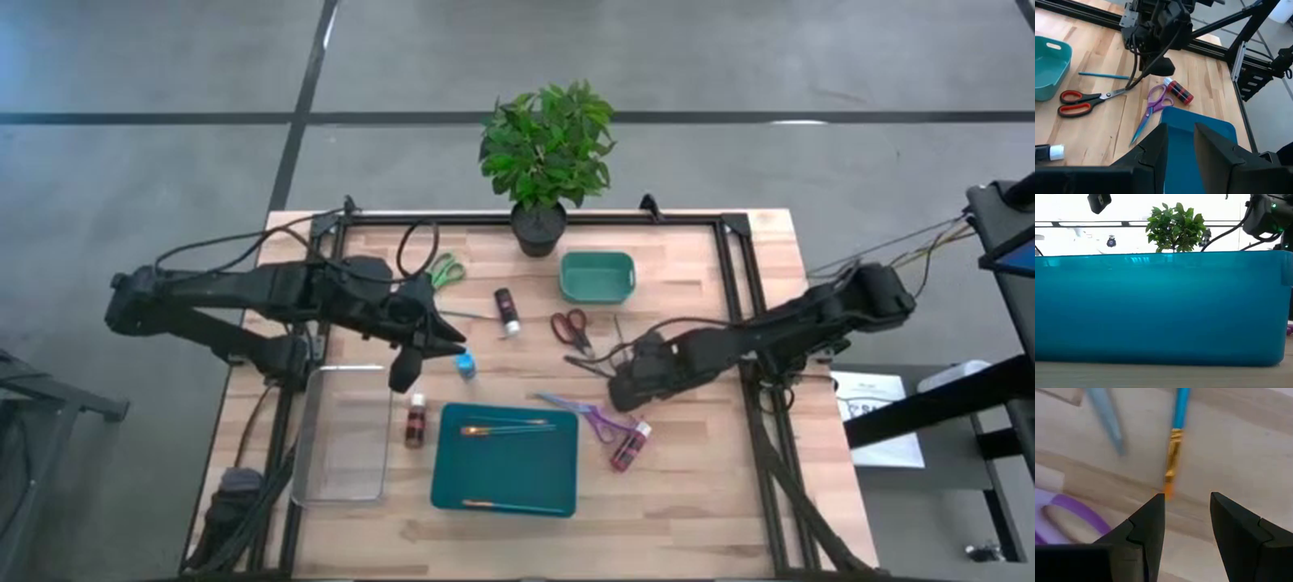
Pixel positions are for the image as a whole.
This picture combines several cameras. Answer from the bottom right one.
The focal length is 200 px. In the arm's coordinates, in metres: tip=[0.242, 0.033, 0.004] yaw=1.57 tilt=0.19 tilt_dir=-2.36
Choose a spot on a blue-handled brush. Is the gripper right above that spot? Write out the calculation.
Blue-handled brush: at (1177, 428)
Spot straight below the gripper: (1193, 493)
Error right in the picture: about -0.010 m
Error up in the picture: about 0.040 m
Picture right, in the arm's axes = (cos(yaw), sin(yaw)) = (cos(1.57), sin(1.57)) = (0.001, 1.000)
Picture up, in the arm's axes = (-sin(yaw), cos(yaw)) = (-1.000, 0.001)
Move = error right * picture right + error up * picture up = -0.010 * (0.001, 1.000) + 0.040 * (-1.000, 0.001) = (-0.040, -0.010) m
Goal = tip + move = (0.242, 0.033) + (-0.040, -0.010) = (0.202, 0.023) m
Distance to move = sqrt((-0.040)^2 + (-0.010)^2) = 0.041 m
Lined up (within 0.02 m)? 0.041 >= 0.02, so no
